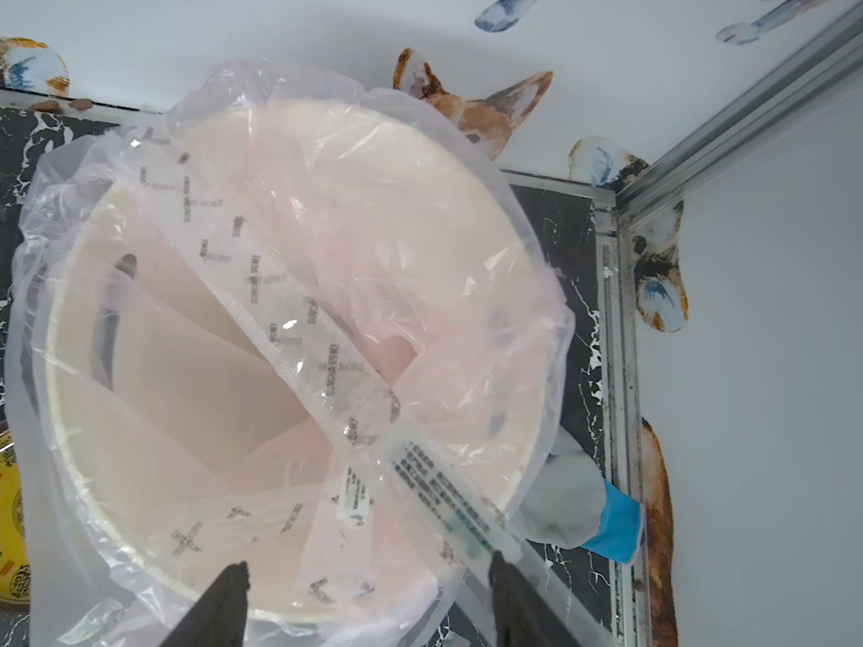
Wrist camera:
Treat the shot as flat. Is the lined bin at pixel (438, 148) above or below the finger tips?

above

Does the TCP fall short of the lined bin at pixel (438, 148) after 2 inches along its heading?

yes

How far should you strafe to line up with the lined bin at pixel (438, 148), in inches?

1.1 inches to the right

